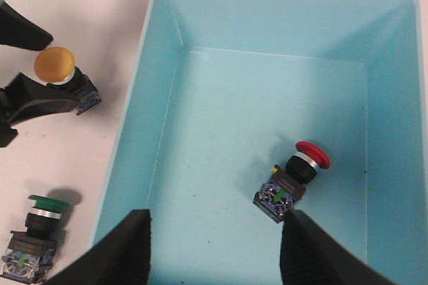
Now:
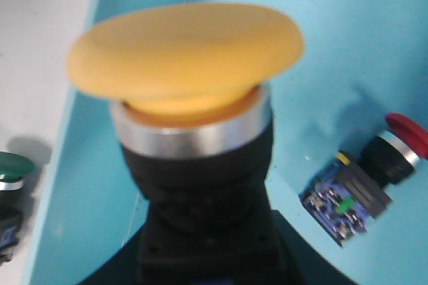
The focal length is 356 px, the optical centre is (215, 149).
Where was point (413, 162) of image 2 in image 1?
[314, 167]
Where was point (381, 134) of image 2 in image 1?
[295, 154]
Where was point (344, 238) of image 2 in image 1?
[283, 217]
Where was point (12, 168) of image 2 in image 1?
[57, 201]
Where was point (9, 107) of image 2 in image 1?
[49, 169]
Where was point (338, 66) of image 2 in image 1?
[266, 123]
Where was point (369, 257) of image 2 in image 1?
hidden
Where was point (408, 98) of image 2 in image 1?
[309, 137]
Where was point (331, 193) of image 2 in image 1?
[270, 189]
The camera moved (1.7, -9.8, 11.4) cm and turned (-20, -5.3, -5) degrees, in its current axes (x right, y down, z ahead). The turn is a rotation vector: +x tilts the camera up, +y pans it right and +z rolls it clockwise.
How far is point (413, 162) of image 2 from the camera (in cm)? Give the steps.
In image 1: (314, 167)
Lens distortion: small
With the camera's turn undone = (314, 167) rotated by (20, 5.3, 5) degrees = (359, 49)
Disparity in y = 49 - 162 = -113 px
Pixels from centre = 49 - 149 = -100 px
Depth = (focal length * move down - pixels from centre * move ahead) / disparity = (356 * (-9.8) - (-100) * 11.4) / (-113) = (-3488.8 - (-1140)) / (-113) = -2348.8 / (-113) = 20.8 cm
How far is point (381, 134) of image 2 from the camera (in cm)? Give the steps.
In image 1: (295, 154)
Lens distortion: small
With the camera's turn undone = (295, 154) rotated by (20, 5.3, 5) degrees = (341, 33)
Disparity in y = 33 - 134 = -101 px
Pixels from centre = 33 - 149 = -116 px
Depth = (focal length * move down - pixels from centre * move ahead) / disparity = (356 * (-9.8) - (-116) * 11.4) / (-101) = (-3488.8 - (-1322.4)) / (-101) = -2166.4 / (-101) = 21.4 cm
